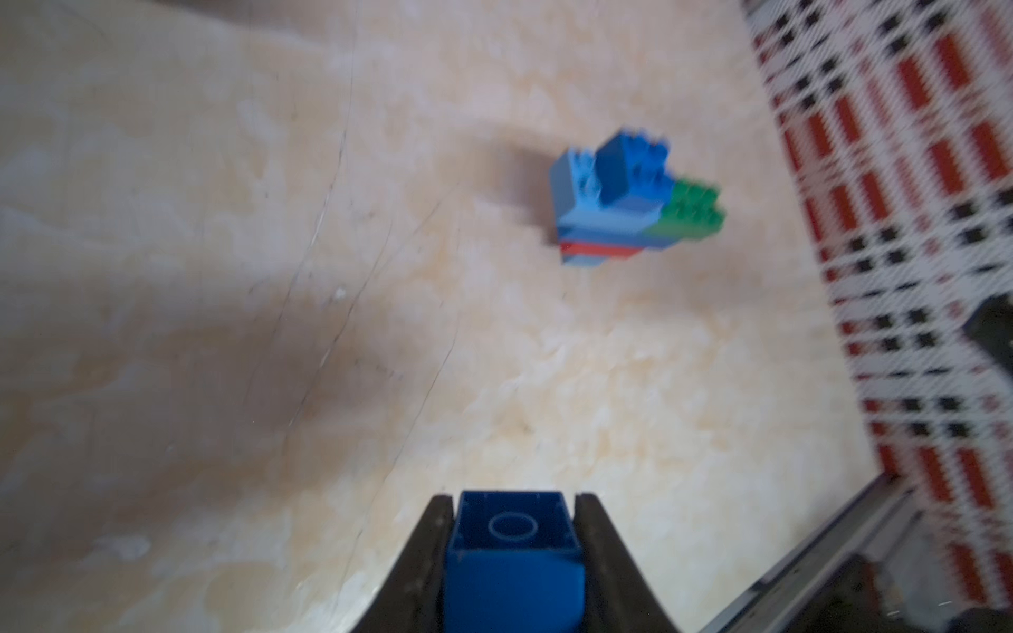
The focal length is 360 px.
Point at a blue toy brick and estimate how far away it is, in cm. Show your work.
Location: (631, 156)
Opposite edges: (597, 175), (664, 166)
Size in the image = √((664 − 597)² + (175 − 166)²) = 68 px
Physical size ≈ 3.5 cm
Depth = focal length × physical size / size in the image = 360 × 3.5 / 68 = 18.5 cm
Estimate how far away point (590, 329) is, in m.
0.27
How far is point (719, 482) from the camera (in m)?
0.30
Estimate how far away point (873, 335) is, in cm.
51.5
